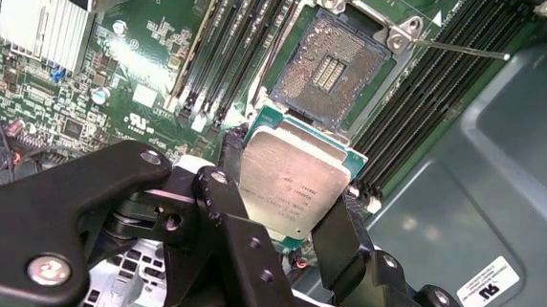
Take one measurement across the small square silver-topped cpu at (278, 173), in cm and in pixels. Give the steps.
True size ≈ 4.3 cm
Endpoints: (242, 152), (333, 205)
Size in pixels = √((333 - 242)² + (205 - 152)²) = 105 px
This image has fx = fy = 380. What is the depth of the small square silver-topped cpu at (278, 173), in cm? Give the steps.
Depth = focal length · true size / size in pixels = 380 · 4.3 / 105 = 15.6 cm
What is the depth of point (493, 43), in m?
0.218
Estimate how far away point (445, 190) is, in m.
0.234
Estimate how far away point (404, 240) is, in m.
0.250
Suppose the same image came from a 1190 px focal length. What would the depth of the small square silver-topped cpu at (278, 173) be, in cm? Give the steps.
Depth = focal length · true size / size in pixels = 1190 · 4.3 / 105 = 48.7 cm
